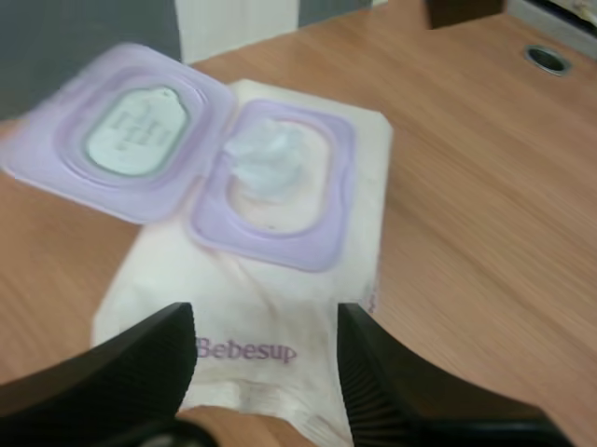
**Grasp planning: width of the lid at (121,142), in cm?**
8.2

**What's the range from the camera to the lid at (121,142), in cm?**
16.8

